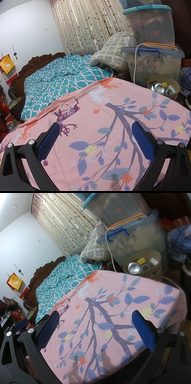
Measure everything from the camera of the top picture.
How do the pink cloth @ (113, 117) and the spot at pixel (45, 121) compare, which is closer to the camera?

the pink cloth @ (113, 117)

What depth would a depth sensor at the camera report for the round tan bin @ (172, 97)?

32.7 cm

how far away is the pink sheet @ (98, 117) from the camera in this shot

34.8 cm

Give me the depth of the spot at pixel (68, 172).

18.1 cm

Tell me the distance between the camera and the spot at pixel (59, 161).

21.7 cm

